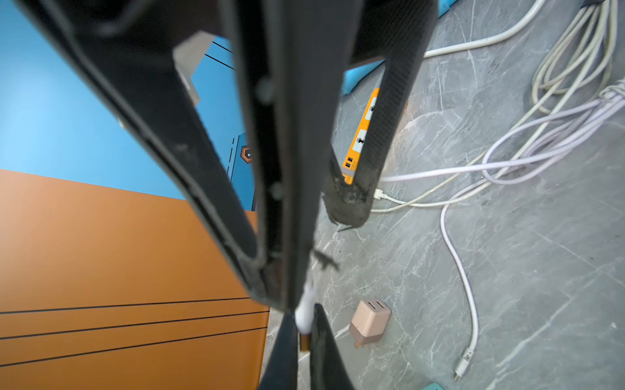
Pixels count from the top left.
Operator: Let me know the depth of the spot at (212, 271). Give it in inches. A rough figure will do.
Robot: 20
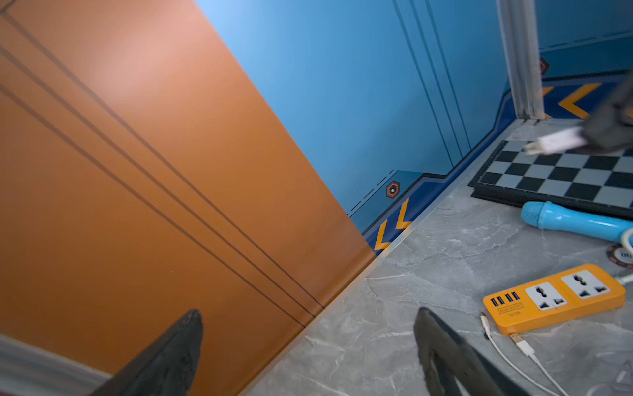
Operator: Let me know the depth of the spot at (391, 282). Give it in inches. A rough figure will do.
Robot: 21
